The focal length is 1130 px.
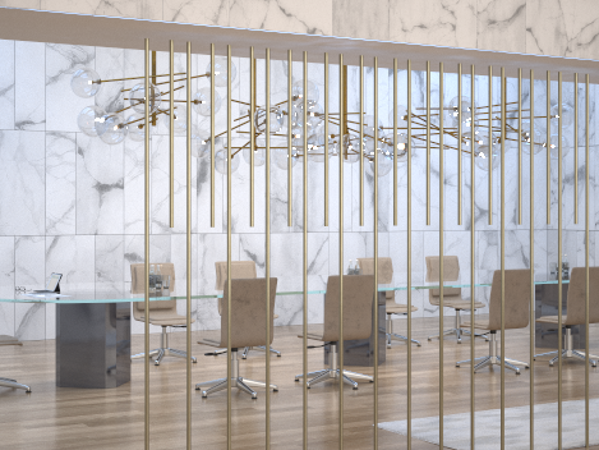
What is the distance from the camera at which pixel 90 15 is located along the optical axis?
215 inches

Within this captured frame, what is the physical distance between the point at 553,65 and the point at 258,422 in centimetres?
329

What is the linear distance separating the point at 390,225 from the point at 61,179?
16.0 feet

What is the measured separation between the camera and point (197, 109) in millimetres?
10814

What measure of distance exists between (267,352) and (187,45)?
1.72m

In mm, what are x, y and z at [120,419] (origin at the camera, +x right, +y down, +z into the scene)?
(-1329, 1446, 8407)

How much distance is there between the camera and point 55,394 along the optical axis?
9559mm

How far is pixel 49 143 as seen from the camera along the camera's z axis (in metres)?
13.5

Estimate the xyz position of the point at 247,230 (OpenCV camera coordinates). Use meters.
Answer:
(-0.69, 0.07, 14.92)

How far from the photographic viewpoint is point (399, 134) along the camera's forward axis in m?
11.2

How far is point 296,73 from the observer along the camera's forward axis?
50.1ft

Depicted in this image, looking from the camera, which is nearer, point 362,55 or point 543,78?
point 362,55

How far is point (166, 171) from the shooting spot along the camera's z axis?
14.3 meters

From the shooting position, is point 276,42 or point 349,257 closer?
point 276,42

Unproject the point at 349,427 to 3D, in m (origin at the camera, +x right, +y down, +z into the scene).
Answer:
(0.36, 1.45, 8.15)

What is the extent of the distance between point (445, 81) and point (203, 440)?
32.7 feet

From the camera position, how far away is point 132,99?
382 inches

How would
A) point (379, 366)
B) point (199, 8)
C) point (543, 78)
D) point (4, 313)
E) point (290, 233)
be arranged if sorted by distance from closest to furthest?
point (199, 8) → point (543, 78) → point (379, 366) → point (4, 313) → point (290, 233)

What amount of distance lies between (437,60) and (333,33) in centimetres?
123

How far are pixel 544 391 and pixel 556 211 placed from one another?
805cm

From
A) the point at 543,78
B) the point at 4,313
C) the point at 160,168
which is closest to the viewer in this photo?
the point at 543,78

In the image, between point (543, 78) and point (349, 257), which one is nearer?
point (543, 78)

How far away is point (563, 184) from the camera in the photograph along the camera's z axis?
17294 mm
